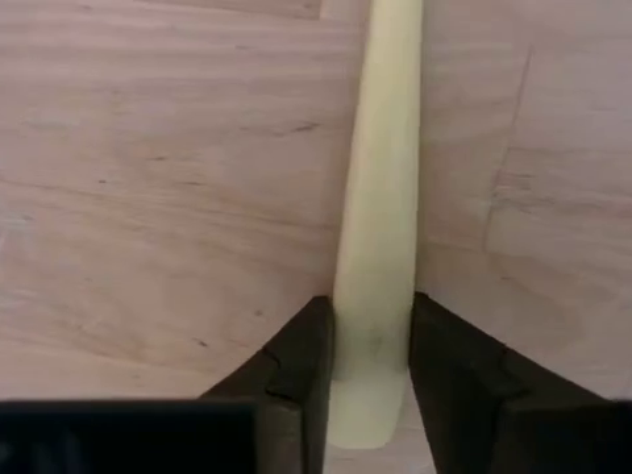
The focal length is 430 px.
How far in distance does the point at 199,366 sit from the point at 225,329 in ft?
0.04

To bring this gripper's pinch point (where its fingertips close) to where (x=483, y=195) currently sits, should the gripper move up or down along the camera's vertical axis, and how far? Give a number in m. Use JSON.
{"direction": "up", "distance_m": 0.028}

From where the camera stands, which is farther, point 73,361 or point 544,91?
point 73,361

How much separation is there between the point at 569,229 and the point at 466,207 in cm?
2.2

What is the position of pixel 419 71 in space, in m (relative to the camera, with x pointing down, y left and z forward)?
(-0.033, -0.020, 0.083)

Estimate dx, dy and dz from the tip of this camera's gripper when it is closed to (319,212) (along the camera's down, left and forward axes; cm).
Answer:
(-2.5, 1.2, -1.5)

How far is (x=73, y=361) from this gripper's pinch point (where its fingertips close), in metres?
0.08

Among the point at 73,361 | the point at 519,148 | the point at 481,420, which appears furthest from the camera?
the point at 73,361

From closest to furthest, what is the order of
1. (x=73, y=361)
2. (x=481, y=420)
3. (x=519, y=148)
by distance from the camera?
(x=481, y=420) → (x=519, y=148) → (x=73, y=361)

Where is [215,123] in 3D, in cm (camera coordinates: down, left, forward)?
(-2.4, 2.1, 9.1)

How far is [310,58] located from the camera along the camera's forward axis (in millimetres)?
85

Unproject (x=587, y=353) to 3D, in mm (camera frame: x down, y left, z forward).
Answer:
(27, -63, 96)

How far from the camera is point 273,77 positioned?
8.7 centimetres

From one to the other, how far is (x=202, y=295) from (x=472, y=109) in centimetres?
7.3

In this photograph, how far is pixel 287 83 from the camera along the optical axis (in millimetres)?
87

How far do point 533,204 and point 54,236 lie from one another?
0.11 m

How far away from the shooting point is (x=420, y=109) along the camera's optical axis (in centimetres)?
8.5

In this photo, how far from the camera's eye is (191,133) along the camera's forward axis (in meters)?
0.09

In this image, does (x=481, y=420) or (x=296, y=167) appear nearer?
(x=481, y=420)

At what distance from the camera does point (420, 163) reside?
0.290 ft

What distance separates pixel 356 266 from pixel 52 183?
72 millimetres

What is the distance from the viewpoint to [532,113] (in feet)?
0.27

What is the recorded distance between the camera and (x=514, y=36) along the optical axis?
0.262 ft

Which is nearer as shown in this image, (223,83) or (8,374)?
(223,83)

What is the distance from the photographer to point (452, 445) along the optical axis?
0.242 feet

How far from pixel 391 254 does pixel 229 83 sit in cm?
4.9

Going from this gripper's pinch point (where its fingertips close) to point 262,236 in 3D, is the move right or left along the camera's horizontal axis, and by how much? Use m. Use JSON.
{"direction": "left", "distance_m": 0.025}
